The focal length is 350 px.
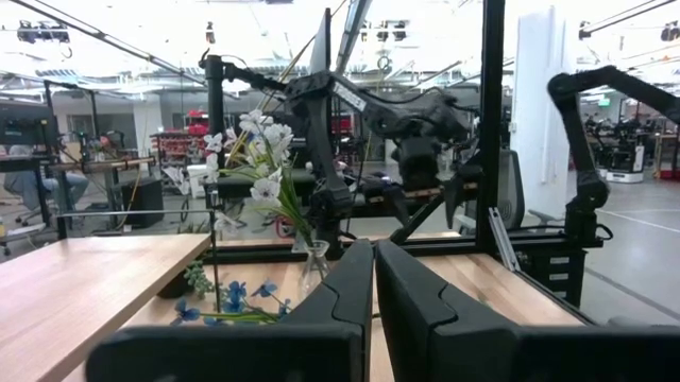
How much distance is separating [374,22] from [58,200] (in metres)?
3.833

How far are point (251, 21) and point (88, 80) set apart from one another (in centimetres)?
203.7

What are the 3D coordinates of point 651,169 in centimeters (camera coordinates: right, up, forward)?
(414.7, 33.6, 456.9)

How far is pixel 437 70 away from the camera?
410.6 cm

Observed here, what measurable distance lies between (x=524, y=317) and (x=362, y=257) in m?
0.522

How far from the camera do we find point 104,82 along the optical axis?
403.6cm

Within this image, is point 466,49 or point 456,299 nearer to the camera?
point 456,299

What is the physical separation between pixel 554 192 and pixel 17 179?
523.5 centimetres

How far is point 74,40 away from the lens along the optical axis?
3842 millimetres

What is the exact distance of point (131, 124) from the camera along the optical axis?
4.120m

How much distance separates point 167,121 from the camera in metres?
4.167

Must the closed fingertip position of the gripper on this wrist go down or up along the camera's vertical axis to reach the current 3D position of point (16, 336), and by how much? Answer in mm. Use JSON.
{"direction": "down", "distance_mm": 75}

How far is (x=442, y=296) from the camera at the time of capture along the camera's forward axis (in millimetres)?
68

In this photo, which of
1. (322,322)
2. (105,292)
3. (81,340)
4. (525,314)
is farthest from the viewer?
(525,314)

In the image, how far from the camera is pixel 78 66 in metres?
3.929

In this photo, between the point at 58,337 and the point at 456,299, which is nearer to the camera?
the point at 456,299

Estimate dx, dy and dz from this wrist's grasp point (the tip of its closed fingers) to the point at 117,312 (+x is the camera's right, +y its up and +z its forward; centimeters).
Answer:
(-18.1, -7.0, 14.8)

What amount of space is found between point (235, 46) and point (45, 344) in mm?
4345

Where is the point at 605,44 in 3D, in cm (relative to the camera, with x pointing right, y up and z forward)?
(301.1, 172.8, 390.9)

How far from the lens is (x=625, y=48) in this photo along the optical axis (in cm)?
387.5

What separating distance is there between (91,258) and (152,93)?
443.0cm

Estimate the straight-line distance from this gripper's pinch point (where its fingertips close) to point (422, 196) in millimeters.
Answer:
486

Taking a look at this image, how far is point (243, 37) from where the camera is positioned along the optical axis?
398.4 cm

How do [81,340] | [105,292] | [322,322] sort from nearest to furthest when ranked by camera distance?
[322,322], [81,340], [105,292]

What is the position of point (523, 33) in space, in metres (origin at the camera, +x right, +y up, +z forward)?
(1.747, 1.561, 3.303)

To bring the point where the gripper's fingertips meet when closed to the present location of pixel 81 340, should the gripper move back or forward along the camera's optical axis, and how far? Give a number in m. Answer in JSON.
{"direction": "forward", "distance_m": 0.112}

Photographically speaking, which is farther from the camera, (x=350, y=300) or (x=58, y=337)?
(x=58, y=337)
